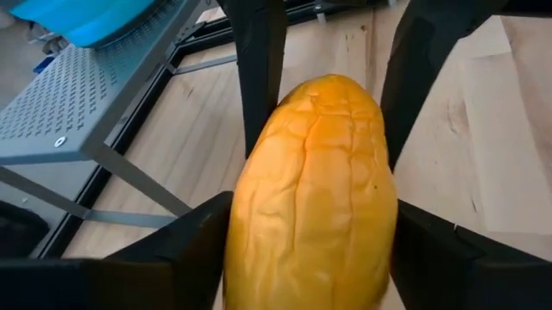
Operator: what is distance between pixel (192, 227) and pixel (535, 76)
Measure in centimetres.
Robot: 32.5 cm.
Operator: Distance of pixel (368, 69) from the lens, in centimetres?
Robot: 34.1 cm.
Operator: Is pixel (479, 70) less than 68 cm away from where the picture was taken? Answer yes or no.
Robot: Yes.
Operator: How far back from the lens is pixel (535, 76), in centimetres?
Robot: 25.1 cm.
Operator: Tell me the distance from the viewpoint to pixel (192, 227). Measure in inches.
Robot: 2.9 in.
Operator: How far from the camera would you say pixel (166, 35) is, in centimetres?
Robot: 26.0 cm.
